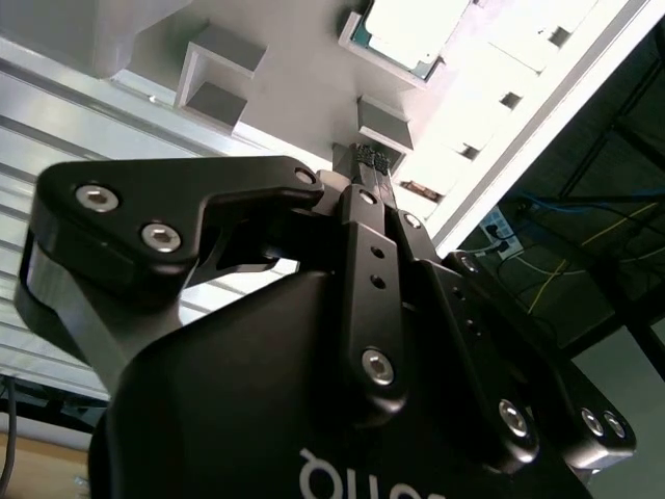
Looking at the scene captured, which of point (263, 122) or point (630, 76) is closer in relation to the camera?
point (263, 122)

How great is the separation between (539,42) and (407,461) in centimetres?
24.7

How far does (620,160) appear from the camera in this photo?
112.7 cm

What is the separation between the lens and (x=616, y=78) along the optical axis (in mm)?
1004

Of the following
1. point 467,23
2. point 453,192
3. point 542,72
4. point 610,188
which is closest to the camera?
point 467,23

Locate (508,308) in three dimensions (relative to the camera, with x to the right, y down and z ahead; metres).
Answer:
(0.051, 0.017, 0.118)

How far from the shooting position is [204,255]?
99mm

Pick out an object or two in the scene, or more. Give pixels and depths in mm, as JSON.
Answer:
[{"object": "grey moulded fixture plate", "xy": [291, 95], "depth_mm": 248}]

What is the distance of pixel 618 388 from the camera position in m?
1.46

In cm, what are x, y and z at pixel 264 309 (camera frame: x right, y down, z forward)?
(-1.3, 1.2, 7.9)

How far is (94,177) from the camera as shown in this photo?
78 mm

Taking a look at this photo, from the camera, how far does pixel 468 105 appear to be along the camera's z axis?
0.26 m

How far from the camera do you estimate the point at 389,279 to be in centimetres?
9.6

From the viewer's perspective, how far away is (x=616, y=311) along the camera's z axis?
1.18m

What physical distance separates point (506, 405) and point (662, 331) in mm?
1338

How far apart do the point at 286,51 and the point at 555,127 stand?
0.17 meters

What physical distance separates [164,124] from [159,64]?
39 millimetres

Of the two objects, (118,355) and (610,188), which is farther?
(610,188)
